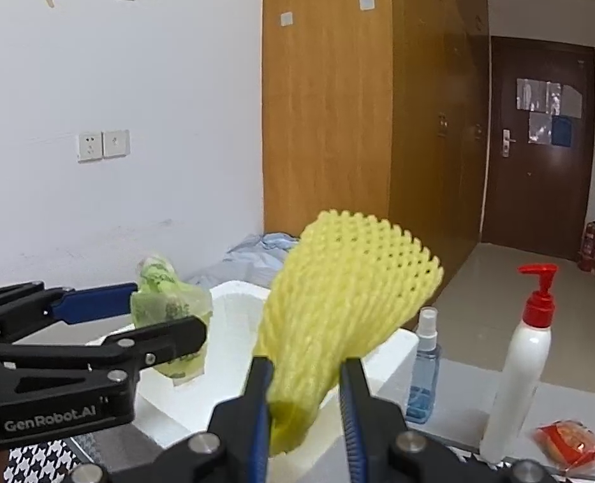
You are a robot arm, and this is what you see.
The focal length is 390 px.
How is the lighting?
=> Bright and fairly even indoors.
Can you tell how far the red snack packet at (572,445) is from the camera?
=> About 27.9 cm.
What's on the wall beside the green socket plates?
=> The socket plates are white, not green.
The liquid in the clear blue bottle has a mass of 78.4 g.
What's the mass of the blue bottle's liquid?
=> 78.4 g
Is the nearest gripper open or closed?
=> It is partly open, with its jaws around the yellow foam net.
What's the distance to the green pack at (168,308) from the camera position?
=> About 18.0 cm.
